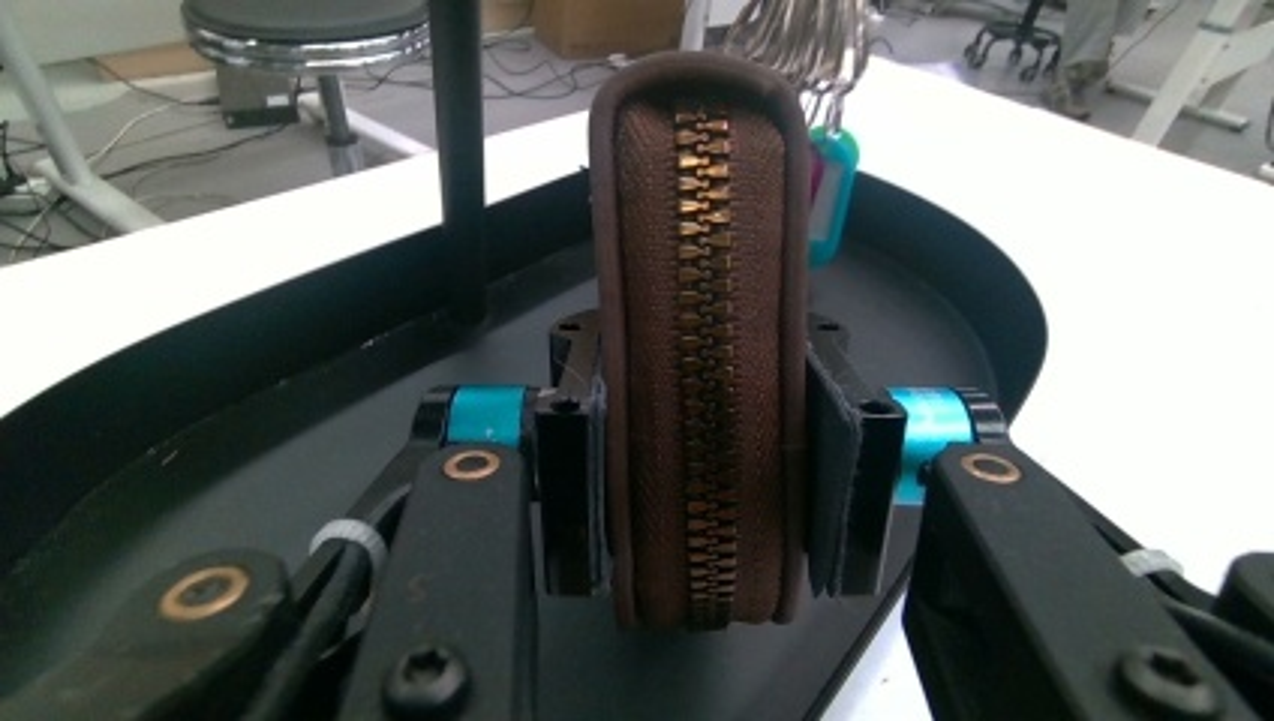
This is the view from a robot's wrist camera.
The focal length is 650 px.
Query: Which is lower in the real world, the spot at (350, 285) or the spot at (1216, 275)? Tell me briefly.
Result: The one that's lower is the spot at (1216, 275).
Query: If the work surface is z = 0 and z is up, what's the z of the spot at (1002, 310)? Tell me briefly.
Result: The spot at (1002, 310) is 2.1 cm above the work surface.
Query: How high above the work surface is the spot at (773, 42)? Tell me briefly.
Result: Relative to the work surface, the height of the spot at (773, 42) is 8.9 cm.
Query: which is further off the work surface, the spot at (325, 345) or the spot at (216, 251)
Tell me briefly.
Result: Of the spot at (325, 345) and the spot at (216, 251), the spot at (325, 345) is higher.
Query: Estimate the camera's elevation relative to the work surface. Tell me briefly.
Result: The lens's height over the work surface is 14.1 cm.
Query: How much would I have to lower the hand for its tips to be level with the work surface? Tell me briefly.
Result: The fingertips are 6.2 cm off the work surface.
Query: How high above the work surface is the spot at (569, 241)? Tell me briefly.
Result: Measured up from the work surface, the spot at (569, 241) is at 1.6 cm.
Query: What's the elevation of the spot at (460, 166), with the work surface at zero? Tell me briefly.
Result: Relative to the work surface, the height of the spot at (460, 166) is 6.5 cm.
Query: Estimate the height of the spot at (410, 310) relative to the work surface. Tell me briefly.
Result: Measured up from the work surface, the spot at (410, 310) is at 1.9 cm.
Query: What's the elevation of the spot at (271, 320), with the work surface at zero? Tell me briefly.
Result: The spot at (271, 320) is 3.5 cm above the work surface.
